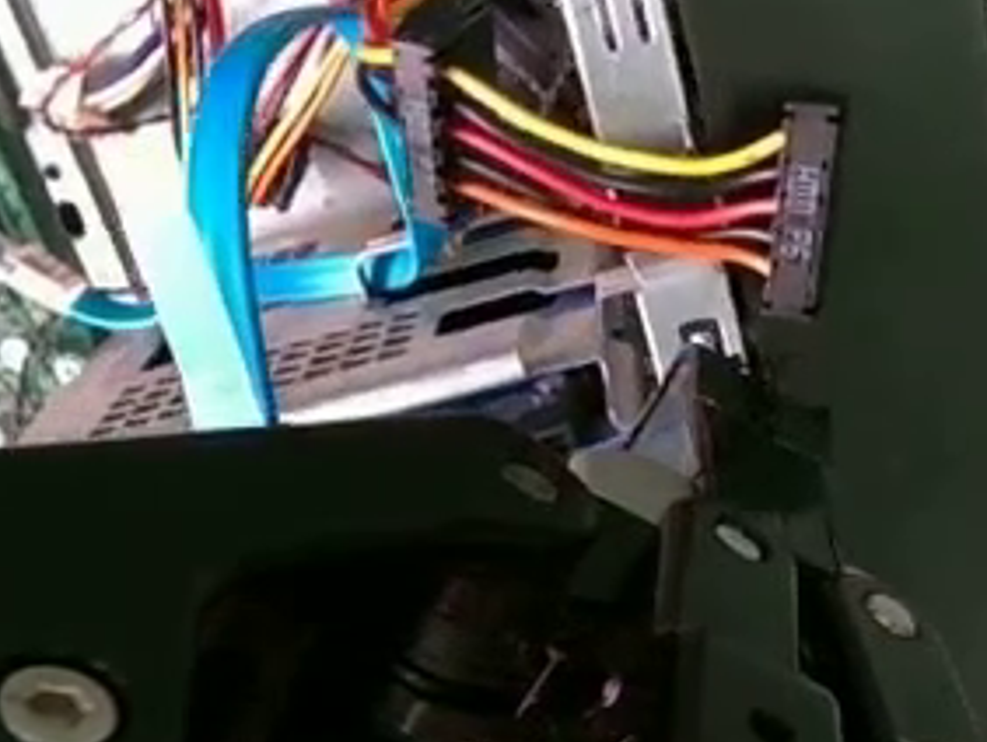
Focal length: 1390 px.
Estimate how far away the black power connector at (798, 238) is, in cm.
15.3
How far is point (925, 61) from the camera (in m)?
0.163
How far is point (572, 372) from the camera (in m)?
0.209
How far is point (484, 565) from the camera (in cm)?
10.9
